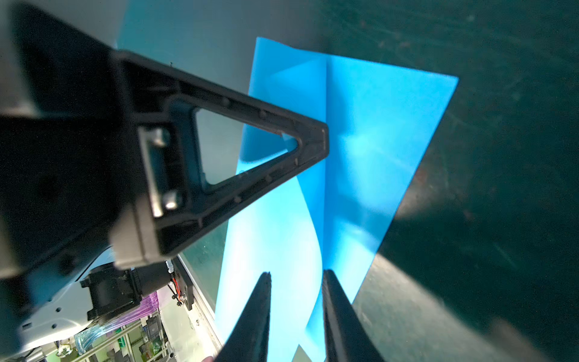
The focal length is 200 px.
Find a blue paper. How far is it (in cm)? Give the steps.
Pixel: (318, 224)
Opposite edges: (300, 344), (357, 59)
Size in the image = √((357 - 300)² + (344 - 59)²) = 291 px
Actual size ≈ 18.5 cm
Distance from the camera = focal length × actual size / size in the image = 200 × 18.5 / 291 = 12.7 cm
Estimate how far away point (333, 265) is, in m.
0.122
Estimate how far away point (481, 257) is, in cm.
7.3
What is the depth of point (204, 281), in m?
0.323
